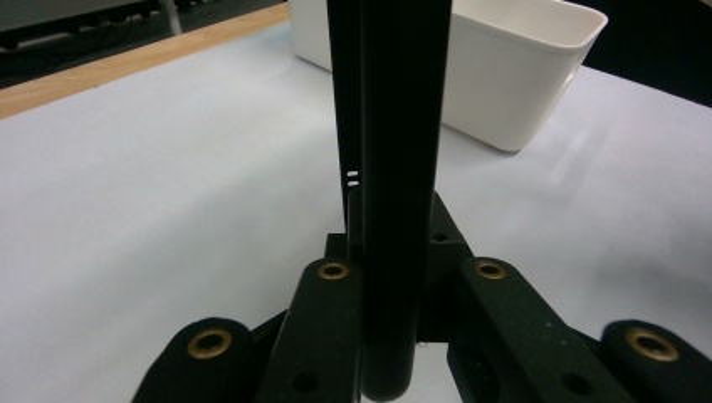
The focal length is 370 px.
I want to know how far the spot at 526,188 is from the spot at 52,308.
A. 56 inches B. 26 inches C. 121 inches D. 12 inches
D
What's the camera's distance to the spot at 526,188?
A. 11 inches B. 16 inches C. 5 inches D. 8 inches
A
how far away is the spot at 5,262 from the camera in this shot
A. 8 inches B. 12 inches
A
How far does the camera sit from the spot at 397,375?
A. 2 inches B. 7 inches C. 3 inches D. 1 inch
C
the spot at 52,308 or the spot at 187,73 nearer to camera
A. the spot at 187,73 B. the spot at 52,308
B
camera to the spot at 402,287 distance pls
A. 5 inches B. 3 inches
B
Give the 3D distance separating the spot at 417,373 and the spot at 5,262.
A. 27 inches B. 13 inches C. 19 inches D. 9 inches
D
